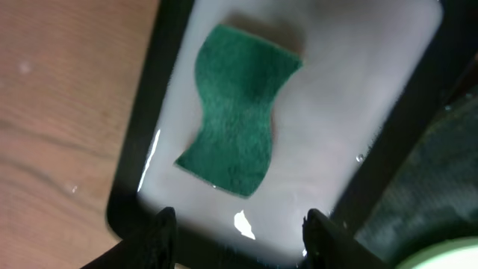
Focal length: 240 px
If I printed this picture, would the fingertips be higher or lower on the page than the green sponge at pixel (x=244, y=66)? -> lower
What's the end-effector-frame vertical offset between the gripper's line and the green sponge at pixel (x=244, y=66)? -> 4.1 cm up
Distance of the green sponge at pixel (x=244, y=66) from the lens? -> 16.3 cm
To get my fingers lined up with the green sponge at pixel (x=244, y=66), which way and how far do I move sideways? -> 0.3 cm to the right
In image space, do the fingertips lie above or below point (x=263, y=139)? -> below
